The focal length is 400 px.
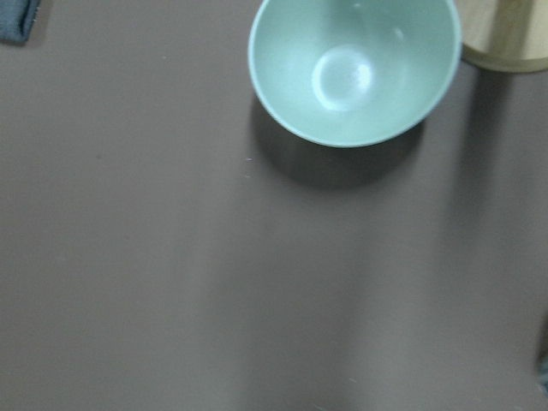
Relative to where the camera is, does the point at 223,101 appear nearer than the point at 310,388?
No

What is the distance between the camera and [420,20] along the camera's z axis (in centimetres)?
27.5

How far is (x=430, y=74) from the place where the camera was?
0.269 metres

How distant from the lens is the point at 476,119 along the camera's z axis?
295mm

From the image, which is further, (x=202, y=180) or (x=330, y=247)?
(x=202, y=180)

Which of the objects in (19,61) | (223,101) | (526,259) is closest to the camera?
(526,259)

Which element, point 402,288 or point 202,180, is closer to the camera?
point 402,288

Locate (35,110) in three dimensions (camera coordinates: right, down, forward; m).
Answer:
(-0.215, -0.084, 0.355)

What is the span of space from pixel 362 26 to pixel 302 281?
0.665 feet

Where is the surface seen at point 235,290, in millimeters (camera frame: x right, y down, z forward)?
(-31, 68, 313)

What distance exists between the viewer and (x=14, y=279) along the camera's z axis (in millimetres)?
345

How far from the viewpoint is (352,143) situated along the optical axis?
255mm

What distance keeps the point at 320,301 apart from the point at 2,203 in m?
0.293

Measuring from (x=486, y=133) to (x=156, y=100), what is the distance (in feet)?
0.866

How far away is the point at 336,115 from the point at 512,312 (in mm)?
191

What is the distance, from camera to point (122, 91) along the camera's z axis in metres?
0.343

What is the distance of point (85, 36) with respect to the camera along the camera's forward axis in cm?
35.3

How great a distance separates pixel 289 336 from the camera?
0.997ft

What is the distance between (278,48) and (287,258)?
15.7 cm

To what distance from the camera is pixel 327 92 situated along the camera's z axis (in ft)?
1.009

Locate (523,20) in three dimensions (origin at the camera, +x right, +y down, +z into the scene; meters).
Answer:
(0.180, -0.133, 0.285)

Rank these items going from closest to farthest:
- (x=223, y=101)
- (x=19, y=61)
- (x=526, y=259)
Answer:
1. (x=526, y=259)
2. (x=223, y=101)
3. (x=19, y=61)

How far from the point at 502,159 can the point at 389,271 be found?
0.382 feet
